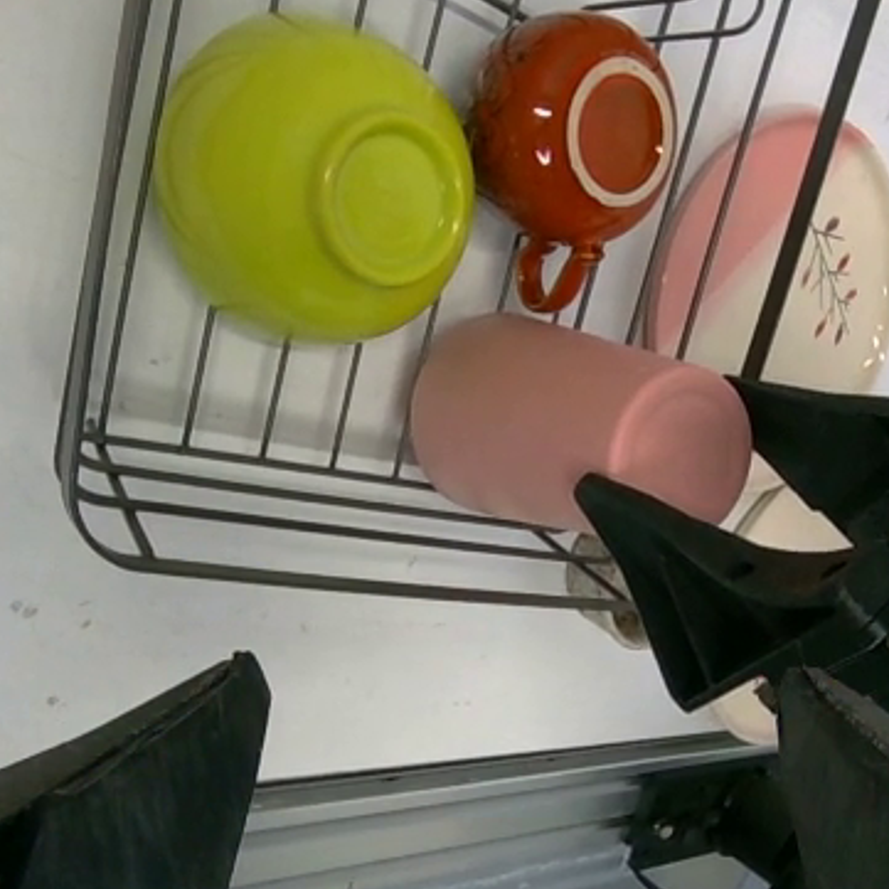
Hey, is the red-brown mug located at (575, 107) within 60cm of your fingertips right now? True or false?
true
